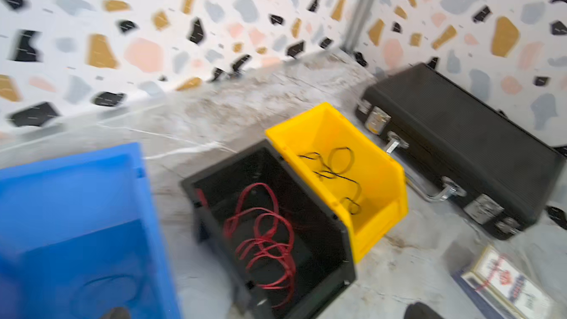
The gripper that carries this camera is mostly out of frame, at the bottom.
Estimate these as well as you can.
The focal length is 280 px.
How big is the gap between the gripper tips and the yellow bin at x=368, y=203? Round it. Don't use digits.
Thirty-three centimetres.
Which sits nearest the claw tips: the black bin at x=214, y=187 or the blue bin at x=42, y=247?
The black bin.
